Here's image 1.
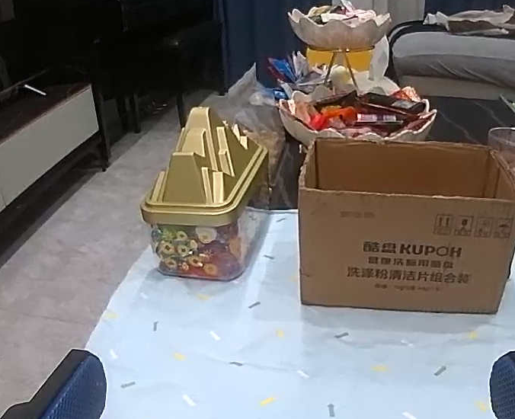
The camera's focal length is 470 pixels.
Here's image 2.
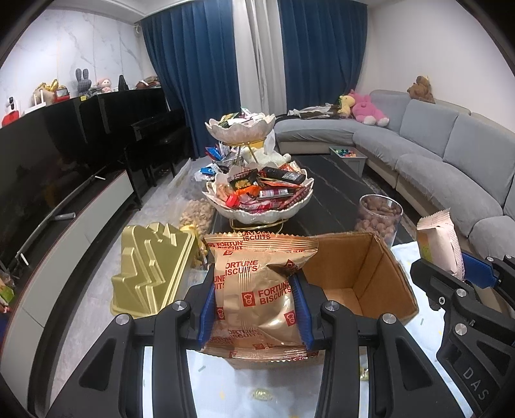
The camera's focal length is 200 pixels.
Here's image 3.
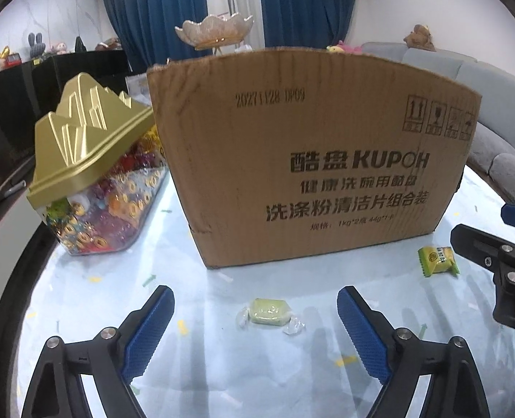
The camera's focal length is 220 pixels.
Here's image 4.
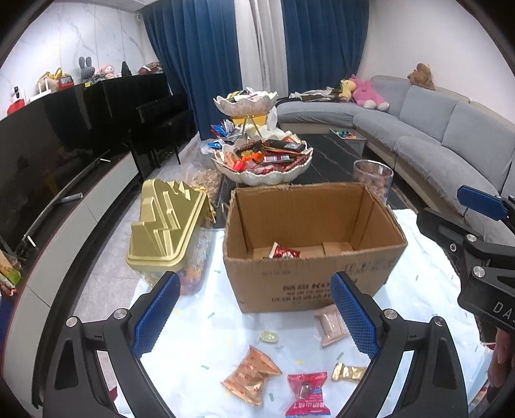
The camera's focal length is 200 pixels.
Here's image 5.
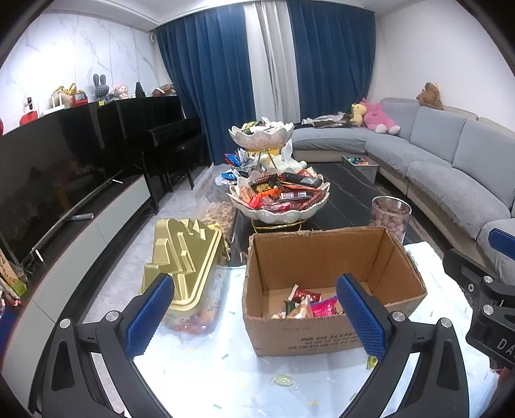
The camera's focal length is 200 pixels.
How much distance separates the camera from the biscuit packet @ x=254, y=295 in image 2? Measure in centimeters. Roughly 8.5 centimetres.
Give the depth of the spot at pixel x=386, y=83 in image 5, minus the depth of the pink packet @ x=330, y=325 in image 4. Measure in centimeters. 157.6 centimetres.
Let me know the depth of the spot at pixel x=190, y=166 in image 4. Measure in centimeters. Roughly 50.2 centimetres.
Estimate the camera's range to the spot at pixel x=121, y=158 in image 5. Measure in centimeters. Roughly 140.3 centimetres.
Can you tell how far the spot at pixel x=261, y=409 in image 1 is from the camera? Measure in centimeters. Roughly 40.7 centimetres.
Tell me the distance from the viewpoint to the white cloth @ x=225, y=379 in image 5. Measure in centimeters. Roughly 23.9 centimetres.
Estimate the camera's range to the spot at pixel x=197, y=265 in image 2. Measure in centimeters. Roughly 38.0 centimetres.
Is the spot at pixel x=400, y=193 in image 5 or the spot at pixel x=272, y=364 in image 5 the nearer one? The spot at pixel x=272, y=364 in image 5.
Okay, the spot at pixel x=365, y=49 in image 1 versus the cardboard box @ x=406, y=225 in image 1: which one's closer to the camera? The cardboard box @ x=406, y=225 in image 1.
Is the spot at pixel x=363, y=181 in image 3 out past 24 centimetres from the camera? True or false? False.
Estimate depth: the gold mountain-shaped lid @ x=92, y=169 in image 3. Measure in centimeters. Roughly 14.8 centimetres.
